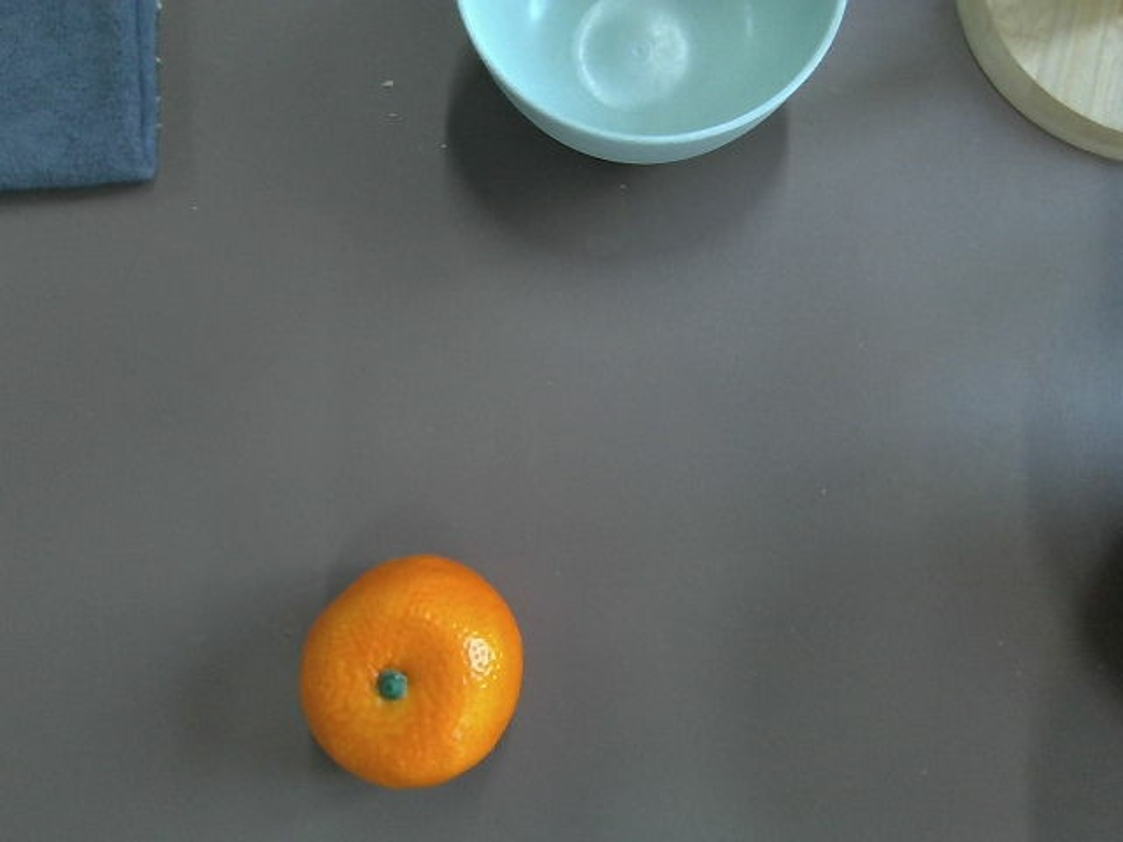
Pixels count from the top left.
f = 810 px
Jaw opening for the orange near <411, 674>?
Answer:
7.1cm
